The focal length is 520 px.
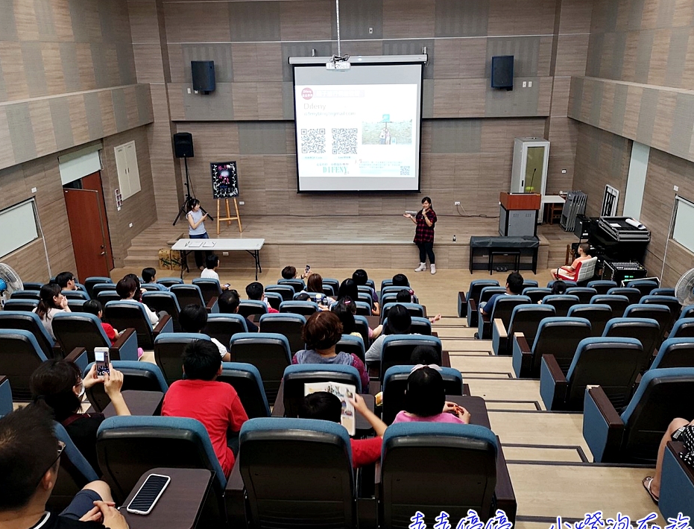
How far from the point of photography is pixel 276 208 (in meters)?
12.7

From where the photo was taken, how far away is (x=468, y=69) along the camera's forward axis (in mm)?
11392

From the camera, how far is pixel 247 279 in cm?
1048

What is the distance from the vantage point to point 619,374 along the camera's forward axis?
160 inches

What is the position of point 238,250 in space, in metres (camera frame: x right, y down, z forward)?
(-2.23, -0.29, 10.65)

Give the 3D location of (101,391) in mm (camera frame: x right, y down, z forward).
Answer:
(-1717, 888, 3634)

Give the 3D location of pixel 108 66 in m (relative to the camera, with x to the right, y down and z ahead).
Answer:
(-4.84, -4.01, 10.32)

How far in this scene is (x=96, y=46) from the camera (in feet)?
32.5

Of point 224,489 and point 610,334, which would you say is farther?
point 610,334

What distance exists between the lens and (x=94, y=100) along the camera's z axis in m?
9.45

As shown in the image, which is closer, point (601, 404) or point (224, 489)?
point (224, 489)

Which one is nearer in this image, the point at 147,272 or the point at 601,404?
the point at 601,404

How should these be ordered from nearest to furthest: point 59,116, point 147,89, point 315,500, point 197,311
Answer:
point 315,500 → point 197,311 → point 59,116 → point 147,89

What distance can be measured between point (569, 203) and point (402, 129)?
4.09 meters

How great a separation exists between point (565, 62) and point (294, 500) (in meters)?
11.5

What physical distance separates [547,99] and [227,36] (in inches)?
288

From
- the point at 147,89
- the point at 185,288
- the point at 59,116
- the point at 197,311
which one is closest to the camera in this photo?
the point at 197,311

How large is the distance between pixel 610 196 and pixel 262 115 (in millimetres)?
7617

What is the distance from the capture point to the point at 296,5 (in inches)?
441

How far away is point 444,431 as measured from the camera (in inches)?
85.2

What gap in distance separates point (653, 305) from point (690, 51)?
4.36m

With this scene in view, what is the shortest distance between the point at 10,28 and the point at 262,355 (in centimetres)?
698

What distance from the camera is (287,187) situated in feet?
41.0
